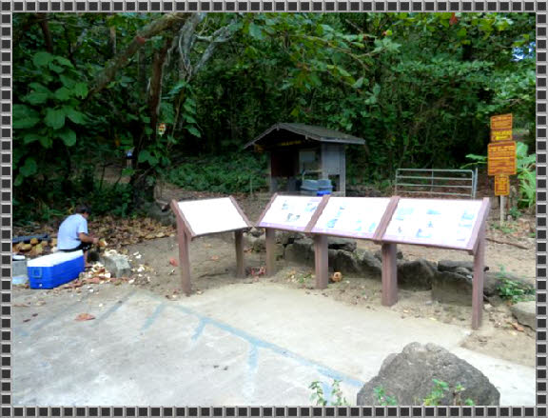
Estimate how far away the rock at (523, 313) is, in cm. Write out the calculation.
Opposite edges: (533, 300), (533, 330)
True span ≈ 28.0 cm
Apparent span = 330 - 300 = 30 px
Focal length ≈ 400 px
Distance = focal length · true span / apparent span = 400 · 28.0 / 30 = 373.3 cm
